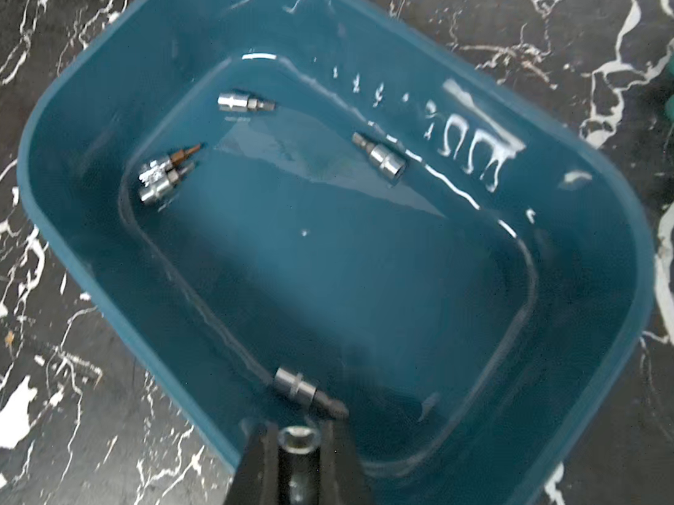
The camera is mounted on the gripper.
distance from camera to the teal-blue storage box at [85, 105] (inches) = 8.3
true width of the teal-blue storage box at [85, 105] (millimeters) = 167
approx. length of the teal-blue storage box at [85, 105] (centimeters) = 24.9
